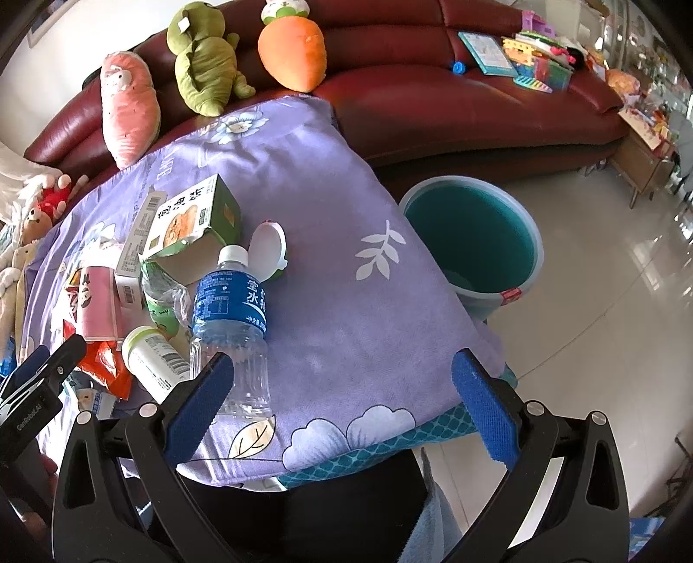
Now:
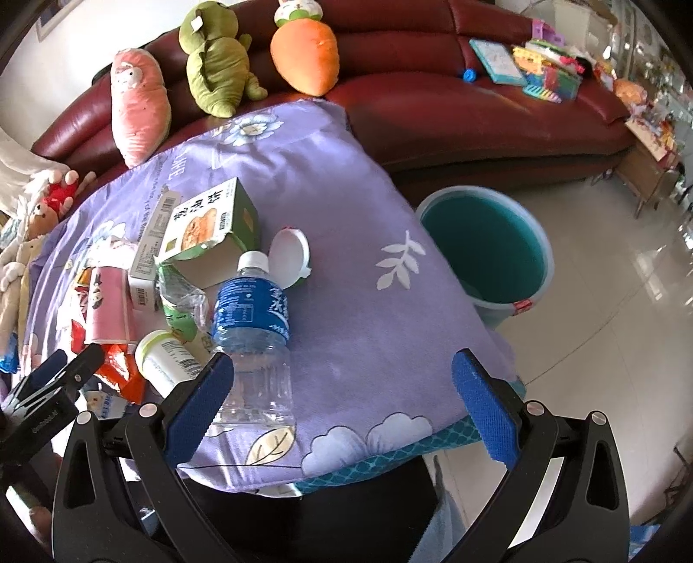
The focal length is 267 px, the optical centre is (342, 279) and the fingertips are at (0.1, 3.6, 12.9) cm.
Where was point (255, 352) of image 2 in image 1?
[231, 344]
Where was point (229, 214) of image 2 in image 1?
[208, 209]
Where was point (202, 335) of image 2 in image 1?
[185, 330]
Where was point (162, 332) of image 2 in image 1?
[146, 328]
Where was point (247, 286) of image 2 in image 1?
[224, 279]
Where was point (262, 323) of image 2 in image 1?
[238, 315]
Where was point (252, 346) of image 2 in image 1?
[232, 339]
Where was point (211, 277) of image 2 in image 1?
[193, 272]
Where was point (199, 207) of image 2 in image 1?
[181, 204]
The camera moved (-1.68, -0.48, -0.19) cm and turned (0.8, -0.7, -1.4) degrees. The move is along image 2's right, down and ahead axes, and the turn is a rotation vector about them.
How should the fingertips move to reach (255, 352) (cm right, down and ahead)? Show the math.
Same point in image 1: (231, 344)
Lens distortion: too large to triangulate
Estimated depth ≈ 18.0 cm
Right of the camera ≈ -6.3 cm
Down from the camera ≈ 5.3 cm
Offset = (right, down, depth) − fingertips = (-6.3, 5.3, 18.0) − (0.1, 3.6, 12.9) = (-6.4, 1.7, 5.1) cm
Is that point where the fingertips would close? no
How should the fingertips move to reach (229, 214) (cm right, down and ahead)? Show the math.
Same point in image 1: (208, 209)
Lens distortion: too large to triangulate
Estimated depth ≈ 23.1 cm
Right of the camera ≈ -10.7 cm
Down from the camera ≈ -6.2 cm
Offset = (right, down, depth) − fingertips = (-10.7, -6.2, 23.1) − (0.1, 3.6, 12.9) = (-10.8, -9.8, 10.2) cm
Is that point where the fingertips would close? no
